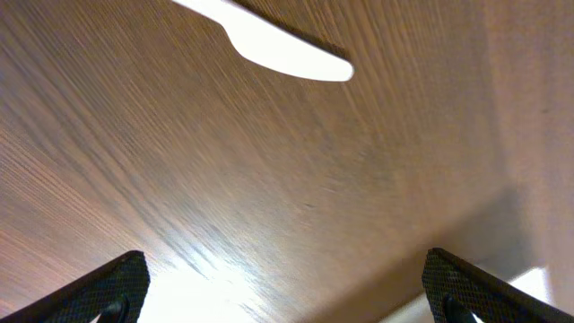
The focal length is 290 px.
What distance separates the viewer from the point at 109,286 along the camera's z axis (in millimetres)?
76

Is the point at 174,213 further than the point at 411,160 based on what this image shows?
No

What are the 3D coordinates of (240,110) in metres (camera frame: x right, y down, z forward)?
(-0.029, -0.032, 0.179)

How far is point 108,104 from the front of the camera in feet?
0.524

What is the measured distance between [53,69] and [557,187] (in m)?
0.421

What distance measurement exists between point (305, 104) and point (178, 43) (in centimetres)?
8.2

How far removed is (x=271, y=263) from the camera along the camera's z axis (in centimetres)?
23.6

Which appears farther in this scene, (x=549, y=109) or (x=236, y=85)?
(x=549, y=109)

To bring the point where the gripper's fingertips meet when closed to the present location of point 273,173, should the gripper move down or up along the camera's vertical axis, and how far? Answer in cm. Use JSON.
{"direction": "up", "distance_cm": 2.6}

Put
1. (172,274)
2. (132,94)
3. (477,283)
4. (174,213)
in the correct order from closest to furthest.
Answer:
(477,283)
(132,94)
(174,213)
(172,274)

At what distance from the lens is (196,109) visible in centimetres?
17.3

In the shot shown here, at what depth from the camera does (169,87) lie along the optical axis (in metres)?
0.164

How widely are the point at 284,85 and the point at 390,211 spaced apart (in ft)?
0.463

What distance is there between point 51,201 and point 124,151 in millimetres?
54

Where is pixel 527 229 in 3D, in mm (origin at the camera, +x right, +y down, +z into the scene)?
(253, 71, 304)

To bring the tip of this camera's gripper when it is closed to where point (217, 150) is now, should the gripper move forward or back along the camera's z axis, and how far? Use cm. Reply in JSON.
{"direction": "forward", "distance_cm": 9.1}

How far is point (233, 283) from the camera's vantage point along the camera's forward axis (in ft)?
0.770

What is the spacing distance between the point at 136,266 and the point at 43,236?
142 mm

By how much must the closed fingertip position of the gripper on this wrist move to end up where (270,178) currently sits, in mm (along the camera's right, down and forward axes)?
(-11, -23, 108)

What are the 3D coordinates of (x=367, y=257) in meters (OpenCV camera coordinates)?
(0.071, 0.086, 0.261)

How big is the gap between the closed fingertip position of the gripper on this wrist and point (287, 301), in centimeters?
18.6

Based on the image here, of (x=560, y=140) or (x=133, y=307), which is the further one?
(x=560, y=140)

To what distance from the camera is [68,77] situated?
0.493ft

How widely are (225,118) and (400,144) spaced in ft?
0.432

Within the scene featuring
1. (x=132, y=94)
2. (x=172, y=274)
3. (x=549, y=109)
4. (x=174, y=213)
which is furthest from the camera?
(x=549, y=109)

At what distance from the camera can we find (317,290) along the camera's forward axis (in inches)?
10.33

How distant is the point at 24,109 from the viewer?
15.1cm
